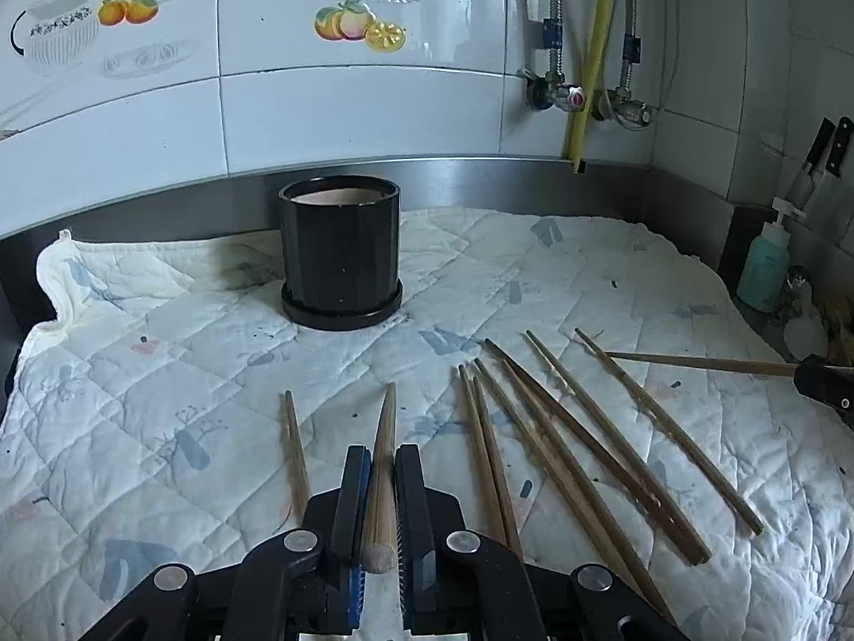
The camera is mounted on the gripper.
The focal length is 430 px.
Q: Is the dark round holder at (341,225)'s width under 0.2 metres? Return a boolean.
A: true
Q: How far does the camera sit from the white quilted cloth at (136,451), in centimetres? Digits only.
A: 24.6
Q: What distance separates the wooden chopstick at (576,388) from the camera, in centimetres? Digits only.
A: 29.7
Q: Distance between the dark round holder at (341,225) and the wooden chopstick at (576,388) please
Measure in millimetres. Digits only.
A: 218
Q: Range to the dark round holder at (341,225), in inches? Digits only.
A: 12.6
